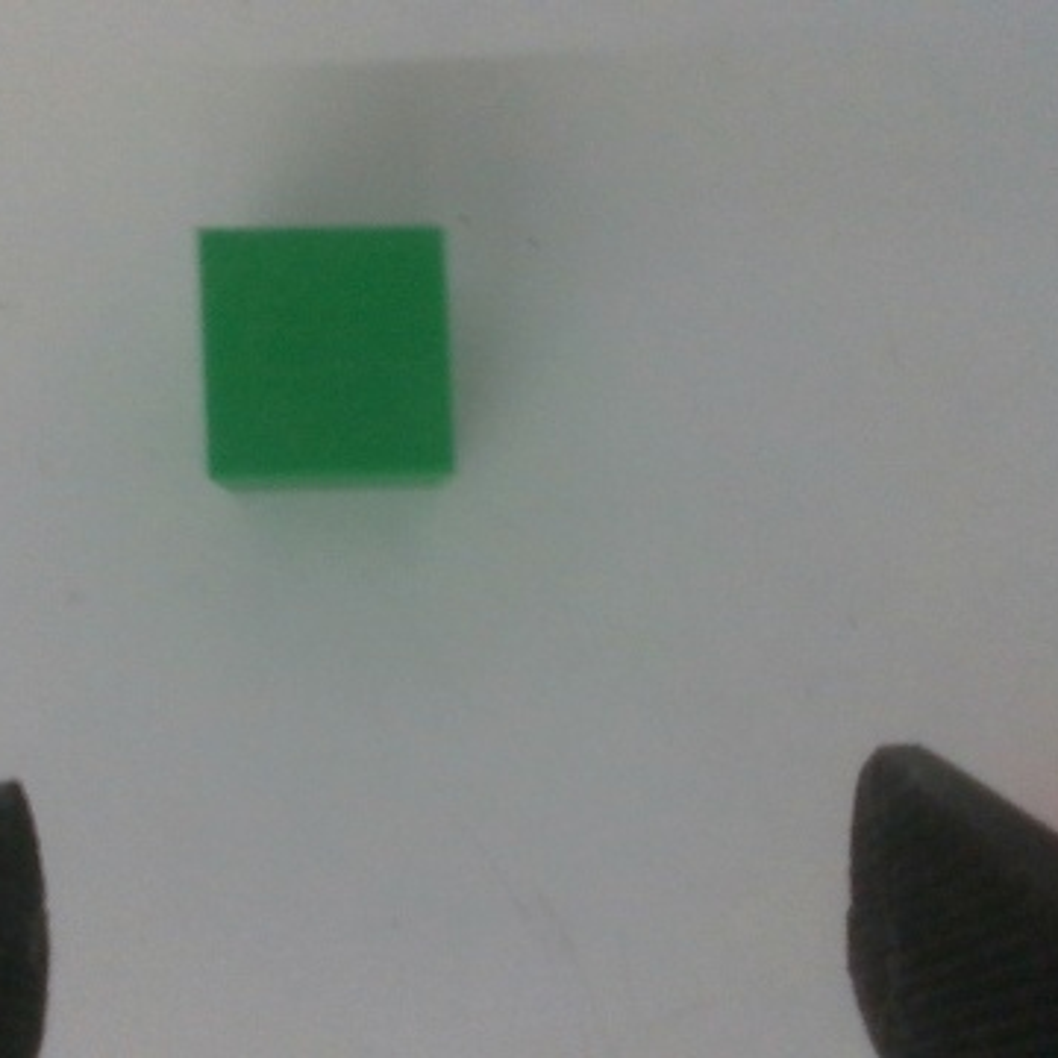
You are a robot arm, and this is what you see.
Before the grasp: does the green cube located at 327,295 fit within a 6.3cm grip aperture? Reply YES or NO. YES
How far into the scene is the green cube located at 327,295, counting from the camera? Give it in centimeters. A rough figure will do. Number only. 26
